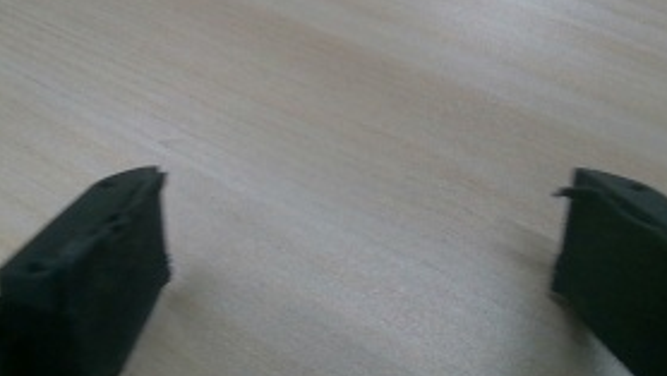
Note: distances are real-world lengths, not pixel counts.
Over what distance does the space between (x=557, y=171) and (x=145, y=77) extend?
10.3 cm

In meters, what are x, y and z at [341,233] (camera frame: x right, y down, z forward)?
(0.002, 0.010, 0.112)

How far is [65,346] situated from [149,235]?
0.94 inches

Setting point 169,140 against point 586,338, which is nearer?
point 586,338

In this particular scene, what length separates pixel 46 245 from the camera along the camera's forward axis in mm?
64

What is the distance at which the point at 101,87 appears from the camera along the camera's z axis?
0.427 ft

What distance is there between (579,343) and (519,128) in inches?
1.93

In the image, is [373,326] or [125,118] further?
[125,118]

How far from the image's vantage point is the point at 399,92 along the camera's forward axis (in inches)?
5.07

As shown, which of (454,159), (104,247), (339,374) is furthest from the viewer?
(454,159)

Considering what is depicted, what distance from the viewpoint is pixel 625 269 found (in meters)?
0.074

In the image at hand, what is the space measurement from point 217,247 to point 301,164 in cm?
2.7

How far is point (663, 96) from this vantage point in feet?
0.418

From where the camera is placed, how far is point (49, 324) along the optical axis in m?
0.060

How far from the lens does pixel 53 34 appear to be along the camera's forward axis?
0.139 m

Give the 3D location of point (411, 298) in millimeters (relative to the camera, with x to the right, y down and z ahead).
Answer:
(15, 22, 106)

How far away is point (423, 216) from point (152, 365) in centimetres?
6.2

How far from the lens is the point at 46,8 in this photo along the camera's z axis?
14.3 centimetres

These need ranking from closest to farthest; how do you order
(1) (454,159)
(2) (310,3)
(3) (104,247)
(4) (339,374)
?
(3) (104,247) < (4) (339,374) < (1) (454,159) < (2) (310,3)

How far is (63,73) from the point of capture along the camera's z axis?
0.434 ft

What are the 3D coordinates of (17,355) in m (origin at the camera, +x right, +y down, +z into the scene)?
(-0.037, 0.020, 0.061)

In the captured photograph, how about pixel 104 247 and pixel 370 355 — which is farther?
pixel 370 355
